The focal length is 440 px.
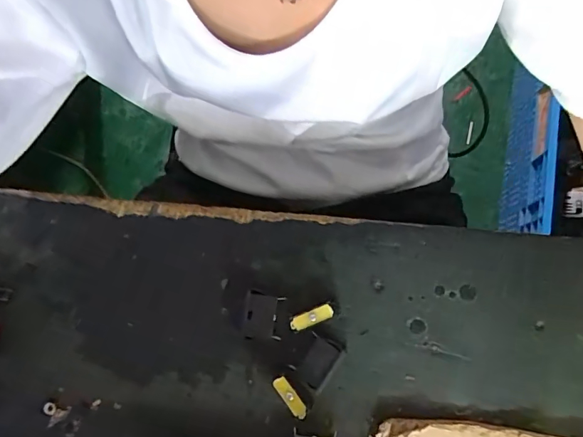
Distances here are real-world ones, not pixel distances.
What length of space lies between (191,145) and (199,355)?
0.794 ft

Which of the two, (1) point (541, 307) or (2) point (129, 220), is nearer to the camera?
(1) point (541, 307)

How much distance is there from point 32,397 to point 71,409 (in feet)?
0.094

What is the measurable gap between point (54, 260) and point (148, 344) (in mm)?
99

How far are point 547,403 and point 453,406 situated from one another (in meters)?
0.066

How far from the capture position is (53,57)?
255mm

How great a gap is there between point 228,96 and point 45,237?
0.600 feet

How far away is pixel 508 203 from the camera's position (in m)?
0.906

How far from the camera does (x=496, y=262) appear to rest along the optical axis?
0.999ft

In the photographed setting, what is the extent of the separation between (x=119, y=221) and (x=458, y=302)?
0.863 ft

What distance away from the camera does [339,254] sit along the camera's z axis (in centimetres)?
32.4

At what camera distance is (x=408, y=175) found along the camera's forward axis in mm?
456

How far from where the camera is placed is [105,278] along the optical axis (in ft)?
1.144

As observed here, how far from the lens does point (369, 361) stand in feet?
1.034

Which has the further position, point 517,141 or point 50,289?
point 517,141

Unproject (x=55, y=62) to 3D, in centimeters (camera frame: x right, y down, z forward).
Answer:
(-13.2, -8.8, 25.9)

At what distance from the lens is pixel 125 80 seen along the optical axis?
13.86 inches

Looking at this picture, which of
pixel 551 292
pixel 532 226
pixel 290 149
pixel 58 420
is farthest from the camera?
pixel 532 226

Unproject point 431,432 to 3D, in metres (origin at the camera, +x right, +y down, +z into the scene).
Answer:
(0.097, 0.148, 0.295)

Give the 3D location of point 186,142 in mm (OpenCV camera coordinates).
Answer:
(-114, -83, 492)

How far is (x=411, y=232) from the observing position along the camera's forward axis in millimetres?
320

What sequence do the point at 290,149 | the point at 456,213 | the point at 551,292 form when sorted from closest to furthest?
the point at 551,292
the point at 290,149
the point at 456,213

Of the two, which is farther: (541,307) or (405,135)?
(405,135)
